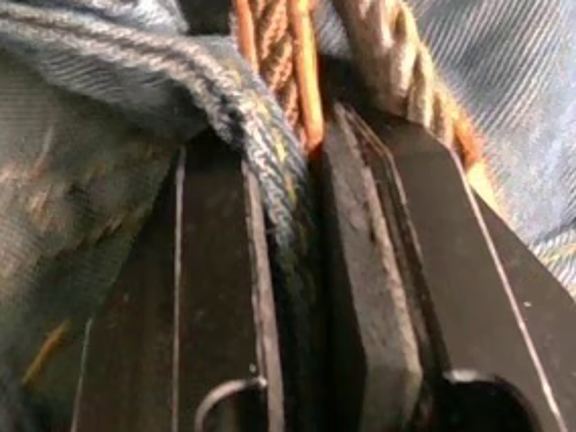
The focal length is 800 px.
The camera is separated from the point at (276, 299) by 7.2 cm.
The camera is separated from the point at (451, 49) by 12.2 cm.
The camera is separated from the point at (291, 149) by 7.6 cm.
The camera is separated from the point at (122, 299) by 6.5 cm.
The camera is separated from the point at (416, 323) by 6.4 cm.
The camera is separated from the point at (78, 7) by 7.6 cm.
